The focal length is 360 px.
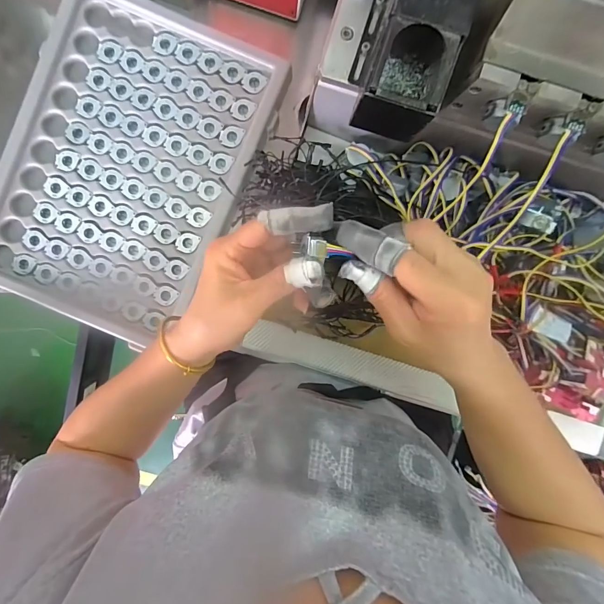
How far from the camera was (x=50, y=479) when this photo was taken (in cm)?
25.1

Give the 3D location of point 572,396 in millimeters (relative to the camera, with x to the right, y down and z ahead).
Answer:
(276, 98, 420)

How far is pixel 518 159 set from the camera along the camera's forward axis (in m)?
0.396

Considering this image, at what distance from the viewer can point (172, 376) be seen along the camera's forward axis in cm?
29.3

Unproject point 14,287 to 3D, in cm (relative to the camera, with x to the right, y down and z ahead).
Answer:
(-37.4, -1.9, 42.2)

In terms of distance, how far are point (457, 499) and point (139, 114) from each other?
0.504 meters

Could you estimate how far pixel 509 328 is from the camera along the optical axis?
1.303ft

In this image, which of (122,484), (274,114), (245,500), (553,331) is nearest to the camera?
(245,500)

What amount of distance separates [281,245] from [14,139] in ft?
1.312

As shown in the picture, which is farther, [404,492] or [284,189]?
[284,189]

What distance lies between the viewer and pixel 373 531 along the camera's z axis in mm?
224

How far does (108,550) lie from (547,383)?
0.422 metres

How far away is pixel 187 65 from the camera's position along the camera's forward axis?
0.429 meters

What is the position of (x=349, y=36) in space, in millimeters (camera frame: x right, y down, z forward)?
(37, -228, 312)

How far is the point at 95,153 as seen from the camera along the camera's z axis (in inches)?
16.55

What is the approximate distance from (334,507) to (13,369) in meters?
0.863

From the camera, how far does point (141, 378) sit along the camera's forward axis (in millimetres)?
290

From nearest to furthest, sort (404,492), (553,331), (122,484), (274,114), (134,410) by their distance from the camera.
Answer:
1. (404,492)
2. (122,484)
3. (134,410)
4. (553,331)
5. (274,114)

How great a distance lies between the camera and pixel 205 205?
44.0 cm

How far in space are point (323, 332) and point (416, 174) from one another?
7.76 inches

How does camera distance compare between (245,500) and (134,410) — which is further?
(134,410)

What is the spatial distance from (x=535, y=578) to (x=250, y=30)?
645mm
